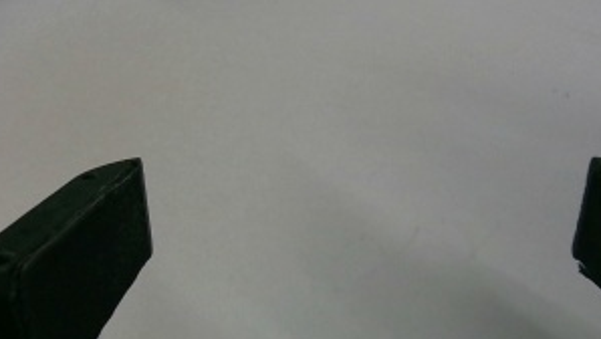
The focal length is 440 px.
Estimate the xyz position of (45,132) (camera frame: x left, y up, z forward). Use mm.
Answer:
(125, 19, 220)

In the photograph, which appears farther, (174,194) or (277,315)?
(174,194)

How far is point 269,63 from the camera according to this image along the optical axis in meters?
0.210

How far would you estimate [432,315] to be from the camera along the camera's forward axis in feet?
0.414

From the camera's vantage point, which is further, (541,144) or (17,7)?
(17,7)

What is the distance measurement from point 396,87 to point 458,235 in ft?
0.231

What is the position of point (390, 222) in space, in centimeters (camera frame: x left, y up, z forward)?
(-3.0, -1.8, 14.7)

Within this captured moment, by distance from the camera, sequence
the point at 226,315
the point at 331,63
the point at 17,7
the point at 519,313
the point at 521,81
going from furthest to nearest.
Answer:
the point at 17,7 → the point at 331,63 → the point at 521,81 → the point at 226,315 → the point at 519,313

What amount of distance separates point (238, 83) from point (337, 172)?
2.89 inches

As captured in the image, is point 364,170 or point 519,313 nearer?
point 519,313

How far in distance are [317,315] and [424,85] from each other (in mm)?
100

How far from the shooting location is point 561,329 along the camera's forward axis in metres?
0.116

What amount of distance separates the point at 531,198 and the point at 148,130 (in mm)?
160

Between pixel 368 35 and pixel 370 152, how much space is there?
70mm

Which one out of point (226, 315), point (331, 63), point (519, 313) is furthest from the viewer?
point (331, 63)

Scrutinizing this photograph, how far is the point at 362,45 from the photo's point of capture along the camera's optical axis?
20.1 centimetres

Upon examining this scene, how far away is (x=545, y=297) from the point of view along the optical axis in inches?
4.78

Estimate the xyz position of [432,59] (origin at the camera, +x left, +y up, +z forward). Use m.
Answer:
(-0.057, 0.048, 0.185)

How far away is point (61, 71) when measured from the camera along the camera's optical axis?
0.249 metres

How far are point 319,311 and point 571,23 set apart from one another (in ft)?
0.519

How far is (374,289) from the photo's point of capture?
13.5cm

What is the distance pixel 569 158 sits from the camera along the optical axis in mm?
143

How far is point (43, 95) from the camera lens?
0.784 feet
